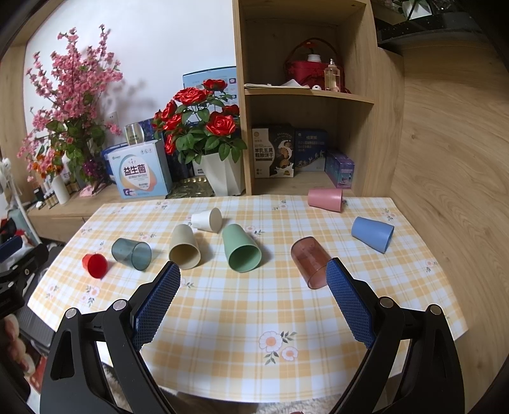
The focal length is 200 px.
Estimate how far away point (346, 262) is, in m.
0.41
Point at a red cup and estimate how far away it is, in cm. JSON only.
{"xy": [327, 199], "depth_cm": 56.0}
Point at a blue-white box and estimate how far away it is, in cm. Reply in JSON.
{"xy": [140, 168], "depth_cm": 72.6}
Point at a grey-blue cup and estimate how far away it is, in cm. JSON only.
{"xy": [375, 233], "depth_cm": 40.7}
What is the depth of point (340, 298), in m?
0.09
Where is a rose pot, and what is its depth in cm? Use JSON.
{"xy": [225, 175], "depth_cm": 65.7}
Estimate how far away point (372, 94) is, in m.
0.46
